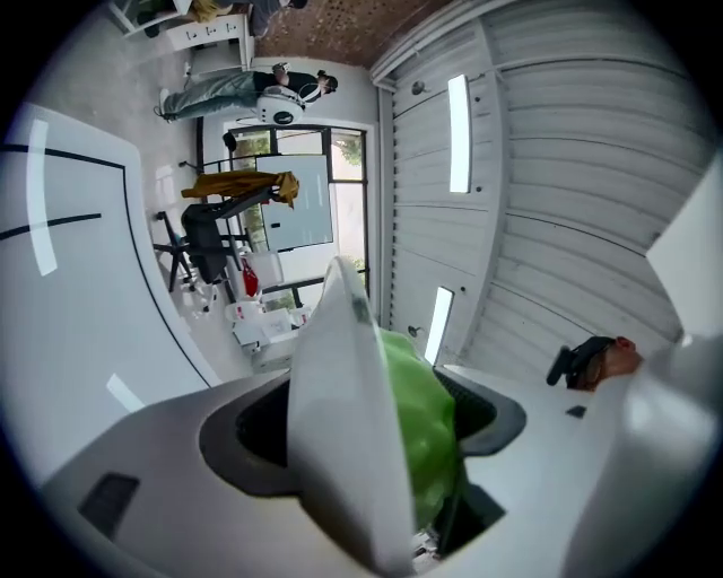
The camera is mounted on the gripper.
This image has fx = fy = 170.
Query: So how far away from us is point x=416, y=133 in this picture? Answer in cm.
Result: 180
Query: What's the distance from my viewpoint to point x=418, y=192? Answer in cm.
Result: 215
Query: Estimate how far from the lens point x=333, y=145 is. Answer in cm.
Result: 223
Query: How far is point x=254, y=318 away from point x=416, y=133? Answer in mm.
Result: 3475
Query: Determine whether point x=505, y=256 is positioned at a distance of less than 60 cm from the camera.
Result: no
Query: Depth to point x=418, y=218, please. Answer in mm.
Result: 2292
